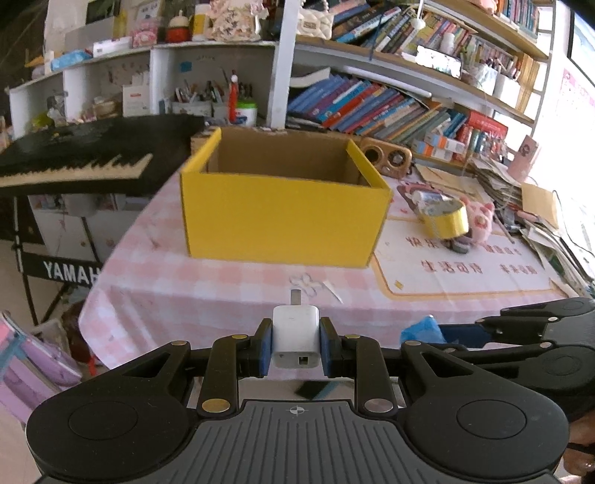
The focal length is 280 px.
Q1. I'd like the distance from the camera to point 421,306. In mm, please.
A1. The distance from the camera to point 421,306 is 326 mm.

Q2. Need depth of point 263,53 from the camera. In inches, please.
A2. Point 263,53 lies at roughly 31.0 in from the camera.

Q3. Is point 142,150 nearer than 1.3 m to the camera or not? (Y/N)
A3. Y

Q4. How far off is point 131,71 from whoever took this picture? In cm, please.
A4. The distance between the lens and point 131,71 is 76.9 cm.

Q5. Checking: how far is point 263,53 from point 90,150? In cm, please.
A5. Measured in 3D, the distance from point 263,53 to point 90,150 is 65.8 cm.

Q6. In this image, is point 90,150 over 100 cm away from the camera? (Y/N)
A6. N

